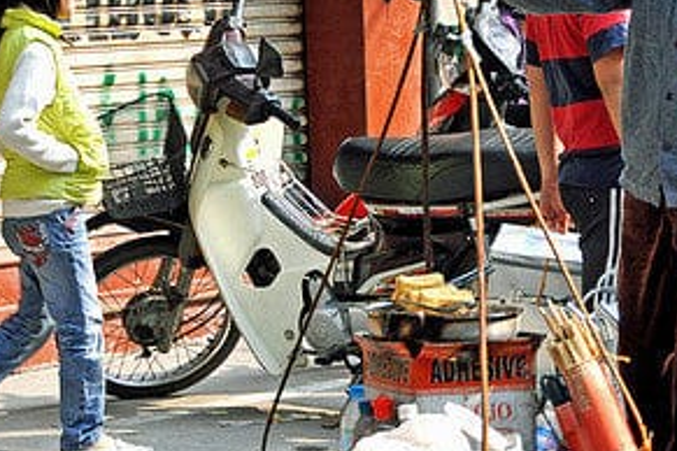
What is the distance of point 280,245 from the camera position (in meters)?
14.5

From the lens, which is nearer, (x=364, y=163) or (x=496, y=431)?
(x=496, y=431)

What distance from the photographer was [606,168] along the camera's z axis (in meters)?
11.7

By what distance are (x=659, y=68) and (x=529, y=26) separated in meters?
2.97

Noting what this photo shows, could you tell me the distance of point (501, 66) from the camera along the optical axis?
14.2 m

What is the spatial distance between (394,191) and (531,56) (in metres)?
2.16

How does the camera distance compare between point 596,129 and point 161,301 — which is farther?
point 161,301

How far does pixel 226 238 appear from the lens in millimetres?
14522

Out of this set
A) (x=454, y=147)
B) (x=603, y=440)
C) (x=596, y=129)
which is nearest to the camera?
(x=603, y=440)

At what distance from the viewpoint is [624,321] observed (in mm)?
9303

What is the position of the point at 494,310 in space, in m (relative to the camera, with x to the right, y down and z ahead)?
(0.36, 0.20, 9.14)

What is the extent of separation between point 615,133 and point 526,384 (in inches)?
105

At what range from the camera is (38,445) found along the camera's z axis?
546 inches

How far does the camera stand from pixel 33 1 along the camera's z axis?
41.8 feet

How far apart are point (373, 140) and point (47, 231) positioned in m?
2.20

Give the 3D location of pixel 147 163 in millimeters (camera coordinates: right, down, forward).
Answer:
(-708, -229, 14806)

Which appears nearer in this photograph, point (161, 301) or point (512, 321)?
point (512, 321)

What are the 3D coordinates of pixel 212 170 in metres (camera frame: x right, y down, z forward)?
(-0.46, -0.20, 14.57)

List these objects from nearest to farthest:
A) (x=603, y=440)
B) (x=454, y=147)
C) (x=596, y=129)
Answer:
1. (x=603, y=440)
2. (x=596, y=129)
3. (x=454, y=147)

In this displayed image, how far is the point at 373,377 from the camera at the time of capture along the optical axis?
30.2 ft

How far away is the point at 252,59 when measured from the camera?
14359 mm

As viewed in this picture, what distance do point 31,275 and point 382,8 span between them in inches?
228

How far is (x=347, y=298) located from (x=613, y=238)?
2.56 m
